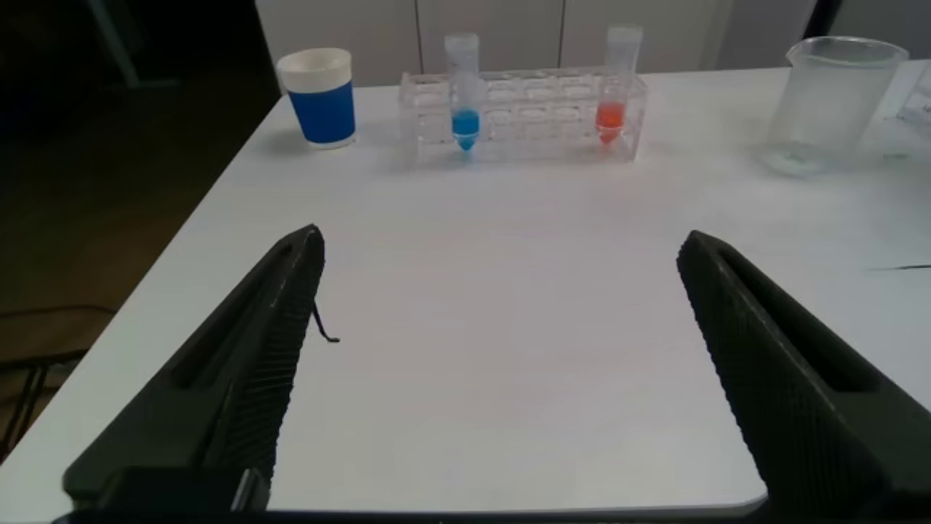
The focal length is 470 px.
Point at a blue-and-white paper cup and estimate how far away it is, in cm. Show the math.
Location: (314, 70)
Opposite edges: (312, 50), (319, 147)
Apparent size = sqrt((319 - 312)^2 + (147 - 50)^2) = 97 px
True size ≈ 10.5 cm
Depth = focal length * true size / apparent size = 470 * 10.5 / 97 = 50.9 cm
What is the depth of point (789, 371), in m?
0.078
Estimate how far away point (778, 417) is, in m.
0.080
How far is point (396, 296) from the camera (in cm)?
35.2
